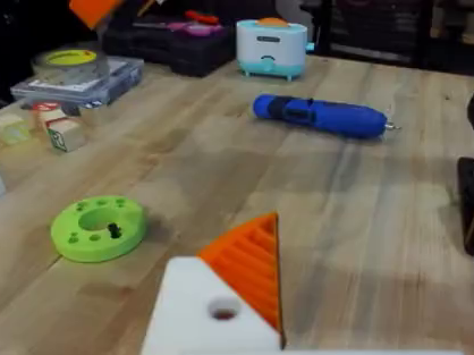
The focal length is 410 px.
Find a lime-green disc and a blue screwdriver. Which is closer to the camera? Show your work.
Lime-green disc: at (99, 226), depth ≈ 43.3 cm
Blue screwdriver: at (354, 120), depth ≈ 59.4 cm
Compare the depths: 43.3 < 59.4
Answer: lime-green disc
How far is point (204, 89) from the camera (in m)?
0.76
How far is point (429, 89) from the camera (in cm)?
80.1
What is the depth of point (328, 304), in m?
0.36
